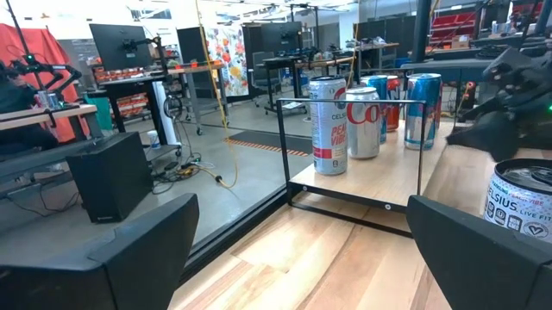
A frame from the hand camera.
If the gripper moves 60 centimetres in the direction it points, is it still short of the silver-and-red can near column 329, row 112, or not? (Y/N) N
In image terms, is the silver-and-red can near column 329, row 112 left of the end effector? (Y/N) N
